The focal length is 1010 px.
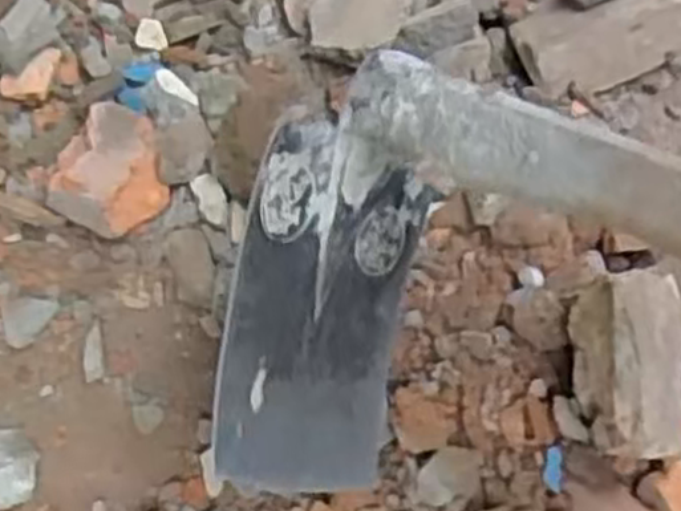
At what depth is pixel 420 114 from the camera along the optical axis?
611mm

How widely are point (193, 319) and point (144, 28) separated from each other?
26.8cm

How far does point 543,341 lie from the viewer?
75.7cm

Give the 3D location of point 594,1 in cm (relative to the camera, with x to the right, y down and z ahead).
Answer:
(19.7, -20.1, 84.0)

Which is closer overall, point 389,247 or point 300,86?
point 389,247

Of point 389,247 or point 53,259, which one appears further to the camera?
point 53,259

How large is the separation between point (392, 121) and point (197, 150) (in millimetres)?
283

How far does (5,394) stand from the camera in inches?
30.87

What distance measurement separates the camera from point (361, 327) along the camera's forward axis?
0.686 m

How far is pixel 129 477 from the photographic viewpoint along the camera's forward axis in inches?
31.18

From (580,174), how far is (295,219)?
0.170 metres

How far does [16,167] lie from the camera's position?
0.863m

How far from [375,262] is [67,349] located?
27.8 cm

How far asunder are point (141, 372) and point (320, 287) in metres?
0.232

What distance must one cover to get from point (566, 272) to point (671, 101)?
8.67 inches

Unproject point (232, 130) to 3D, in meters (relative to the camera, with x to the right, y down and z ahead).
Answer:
(-0.090, -0.104, 0.835)

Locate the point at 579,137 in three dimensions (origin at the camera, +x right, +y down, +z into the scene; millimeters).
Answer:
(121, -61, 548)

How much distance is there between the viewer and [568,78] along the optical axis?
0.856 metres

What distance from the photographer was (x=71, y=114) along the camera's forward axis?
88.6cm

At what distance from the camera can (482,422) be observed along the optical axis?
747mm
